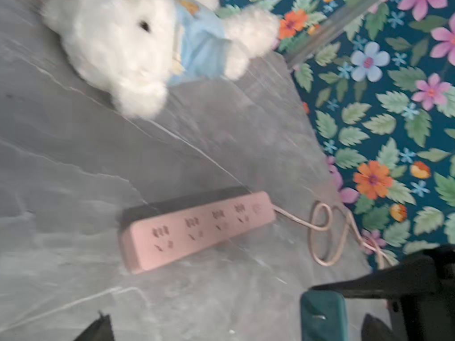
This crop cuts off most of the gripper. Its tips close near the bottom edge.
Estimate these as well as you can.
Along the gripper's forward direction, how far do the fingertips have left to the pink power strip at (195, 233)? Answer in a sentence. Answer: In the pointing direction, the distance still to close between the jaws and the pink power strip at (195, 233) is 197 mm.
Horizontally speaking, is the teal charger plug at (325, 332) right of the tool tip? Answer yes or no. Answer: yes
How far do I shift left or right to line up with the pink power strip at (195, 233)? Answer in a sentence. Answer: I need to move sideways to line up with the pink power strip at (195, 233), and the move is 53 mm to the left.
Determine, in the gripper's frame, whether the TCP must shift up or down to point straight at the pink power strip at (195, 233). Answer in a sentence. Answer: To aim directly at the pink power strip at (195, 233), the end effector must shift, in its own frame, down.
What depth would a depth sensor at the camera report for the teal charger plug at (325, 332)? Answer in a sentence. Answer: The teal charger plug at (325, 332) is at a depth of 173 mm.
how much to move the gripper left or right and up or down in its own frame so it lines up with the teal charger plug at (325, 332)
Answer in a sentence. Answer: To line the gripper up with the teal charger plug at (325, 332) in its own frame, it should move 47 mm to the right and 72 mm down.
